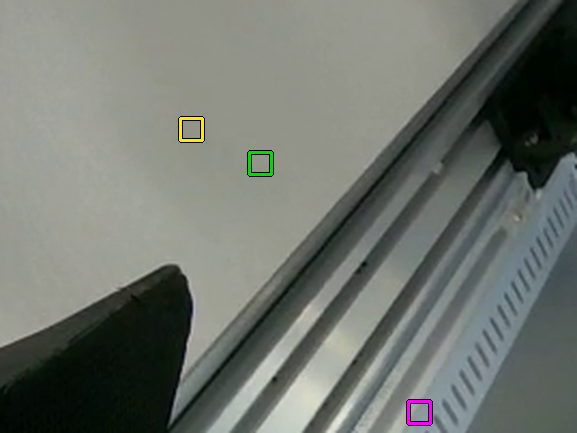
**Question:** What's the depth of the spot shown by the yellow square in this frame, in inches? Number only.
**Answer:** 14.5

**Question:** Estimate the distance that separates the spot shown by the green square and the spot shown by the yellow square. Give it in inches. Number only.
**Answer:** 1.5

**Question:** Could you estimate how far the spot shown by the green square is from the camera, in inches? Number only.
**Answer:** 15.4

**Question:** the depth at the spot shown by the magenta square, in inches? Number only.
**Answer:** 17.3

